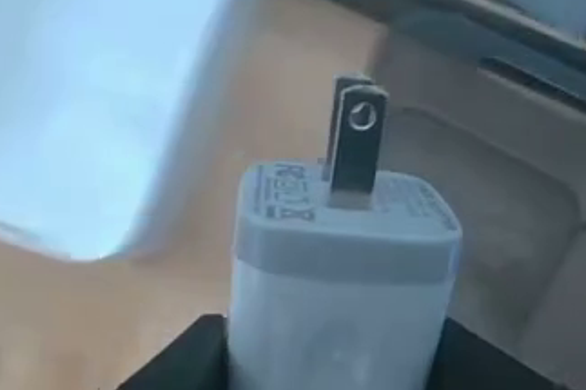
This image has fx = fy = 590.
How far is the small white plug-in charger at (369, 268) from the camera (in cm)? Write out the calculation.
Physical span ≈ 3.1 cm
Opposite edges: (235, 259), (454, 275)
Span in pixels = √((454 - 235)² + (275 - 259)²) = 220 px
Distance = focal length · physical span / span in pixels = 590 · 3.1 / 220 = 8.3 cm
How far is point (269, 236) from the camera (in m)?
0.081
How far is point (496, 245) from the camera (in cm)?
30.4
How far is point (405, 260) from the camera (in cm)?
8.1
